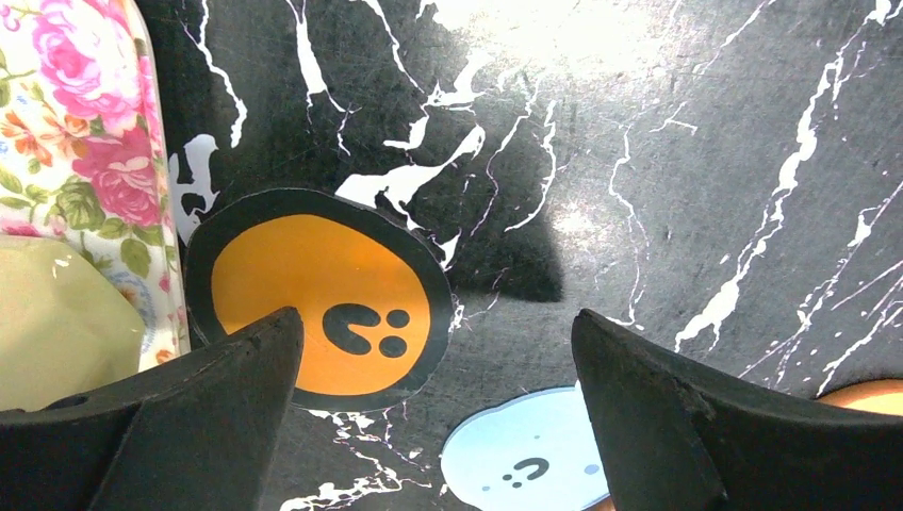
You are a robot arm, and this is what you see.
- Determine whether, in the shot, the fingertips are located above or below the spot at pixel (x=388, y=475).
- above
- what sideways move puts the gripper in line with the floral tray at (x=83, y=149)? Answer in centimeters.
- 9.2 cm left
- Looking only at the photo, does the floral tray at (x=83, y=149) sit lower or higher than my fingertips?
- higher
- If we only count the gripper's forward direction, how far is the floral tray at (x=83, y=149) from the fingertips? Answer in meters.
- around 0.016 m
